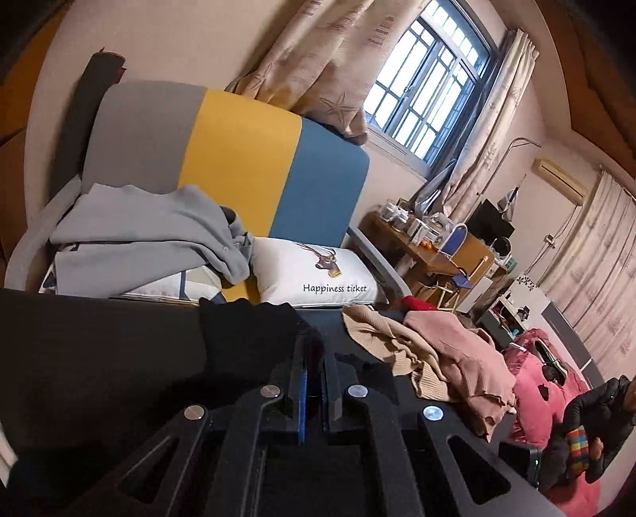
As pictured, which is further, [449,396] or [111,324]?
[449,396]

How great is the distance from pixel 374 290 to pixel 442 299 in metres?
1.066

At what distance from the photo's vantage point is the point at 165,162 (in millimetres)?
624

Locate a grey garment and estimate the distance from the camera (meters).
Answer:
(150,234), 0.521 meters

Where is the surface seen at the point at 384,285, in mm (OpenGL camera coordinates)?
(286, -33, -945)

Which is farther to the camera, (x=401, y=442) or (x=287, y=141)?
(x=287, y=141)

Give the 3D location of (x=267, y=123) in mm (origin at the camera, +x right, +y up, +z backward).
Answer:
(-158, 538, -725)

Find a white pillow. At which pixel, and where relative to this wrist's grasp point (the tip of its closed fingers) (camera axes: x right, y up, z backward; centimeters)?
(314,274), offset (0.7, 4.3, -67.3)

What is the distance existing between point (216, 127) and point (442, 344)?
36.20 inches

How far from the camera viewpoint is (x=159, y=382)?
26.9 cm

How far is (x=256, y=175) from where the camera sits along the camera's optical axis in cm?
79.2

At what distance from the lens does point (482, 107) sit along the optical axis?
110.4 centimetres

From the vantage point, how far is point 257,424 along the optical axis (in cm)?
6.3

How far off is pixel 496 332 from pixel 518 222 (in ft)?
4.160

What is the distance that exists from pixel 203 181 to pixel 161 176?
0.494 ft

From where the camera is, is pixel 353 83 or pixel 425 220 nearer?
pixel 353 83

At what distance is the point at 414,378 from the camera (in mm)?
489

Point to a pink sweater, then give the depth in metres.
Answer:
[457,358], 0.499 metres

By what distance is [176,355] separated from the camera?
12.38 inches

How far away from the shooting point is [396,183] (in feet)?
4.672
